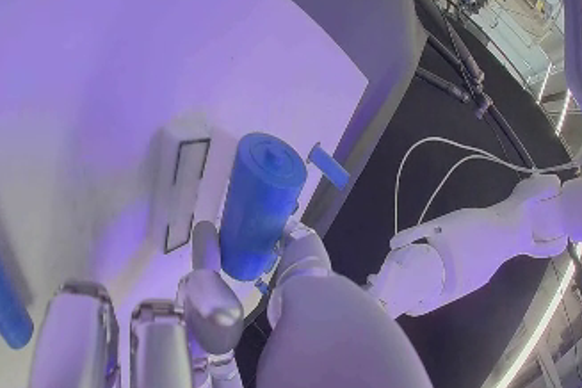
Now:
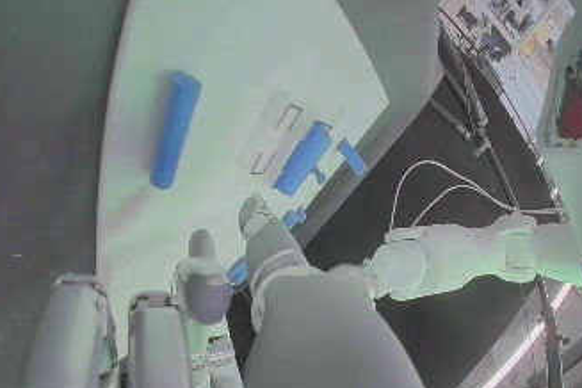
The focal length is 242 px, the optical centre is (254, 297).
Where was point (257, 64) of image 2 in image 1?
[96, 114]
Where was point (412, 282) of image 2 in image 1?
[429, 293]
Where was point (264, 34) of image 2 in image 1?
[82, 66]
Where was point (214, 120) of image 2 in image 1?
[70, 219]
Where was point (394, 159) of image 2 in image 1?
[389, 147]
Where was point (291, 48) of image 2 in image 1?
[153, 59]
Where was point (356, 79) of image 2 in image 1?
[308, 64]
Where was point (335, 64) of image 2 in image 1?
[260, 52]
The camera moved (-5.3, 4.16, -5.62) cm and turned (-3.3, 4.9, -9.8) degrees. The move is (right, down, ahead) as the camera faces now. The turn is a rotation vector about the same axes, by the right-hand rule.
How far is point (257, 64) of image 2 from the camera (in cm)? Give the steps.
In image 1: (96, 114)
Lens distortion: too large to triangulate
Estimated depth ≈ 11.4 cm
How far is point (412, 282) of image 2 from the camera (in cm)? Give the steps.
In image 1: (429, 293)
Lens distortion: too large to triangulate
Estimated depth ≈ 36.7 cm
